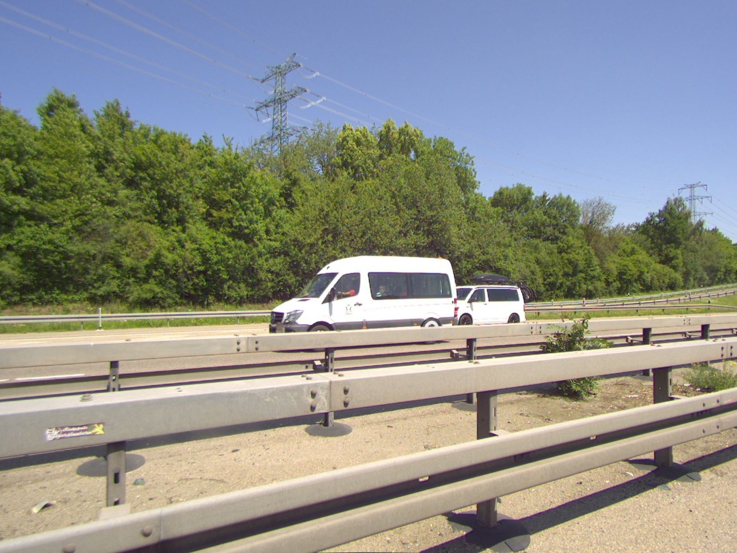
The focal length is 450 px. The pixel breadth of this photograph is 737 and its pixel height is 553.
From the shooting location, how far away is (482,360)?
249 inches

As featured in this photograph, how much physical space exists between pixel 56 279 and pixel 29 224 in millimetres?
3219

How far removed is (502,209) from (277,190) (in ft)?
107

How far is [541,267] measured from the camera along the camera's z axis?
55.0 metres

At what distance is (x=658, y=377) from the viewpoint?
752 centimetres

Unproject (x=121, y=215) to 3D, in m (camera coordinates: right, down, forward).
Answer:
(-16.62, -3.94, 30.55)

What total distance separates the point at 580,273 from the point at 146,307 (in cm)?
5472

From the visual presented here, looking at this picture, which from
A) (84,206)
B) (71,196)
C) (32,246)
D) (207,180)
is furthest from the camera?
(207,180)

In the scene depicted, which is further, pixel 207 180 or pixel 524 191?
pixel 524 191

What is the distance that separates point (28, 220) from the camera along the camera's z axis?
24641 mm

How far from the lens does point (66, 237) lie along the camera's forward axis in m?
25.2

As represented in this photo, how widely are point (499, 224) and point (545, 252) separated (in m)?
7.01

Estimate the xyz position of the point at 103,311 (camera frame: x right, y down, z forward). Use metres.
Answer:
(-13.29, 1.70, 22.79)

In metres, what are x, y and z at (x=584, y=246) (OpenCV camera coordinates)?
(29.66, -3.92, 62.11)

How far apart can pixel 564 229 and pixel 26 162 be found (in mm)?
58768

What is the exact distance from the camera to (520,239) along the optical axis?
192 ft

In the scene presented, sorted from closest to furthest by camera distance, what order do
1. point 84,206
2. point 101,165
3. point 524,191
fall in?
1. point 84,206
2. point 101,165
3. point 524,191

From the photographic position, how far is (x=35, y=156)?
2724cm

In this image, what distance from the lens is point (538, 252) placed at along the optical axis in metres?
56.7

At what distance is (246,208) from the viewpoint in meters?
32.8

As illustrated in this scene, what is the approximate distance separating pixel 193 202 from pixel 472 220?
36.1 meters

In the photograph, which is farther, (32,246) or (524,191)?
(524,191)
